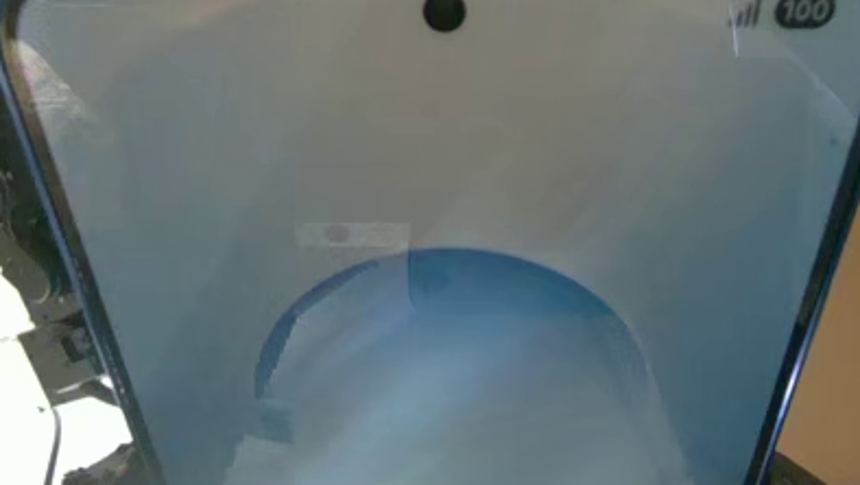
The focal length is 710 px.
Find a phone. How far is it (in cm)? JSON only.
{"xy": [452, 164], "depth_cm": 6.7}
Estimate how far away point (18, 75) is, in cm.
6.4
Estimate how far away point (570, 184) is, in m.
0.068
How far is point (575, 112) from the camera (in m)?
0.065
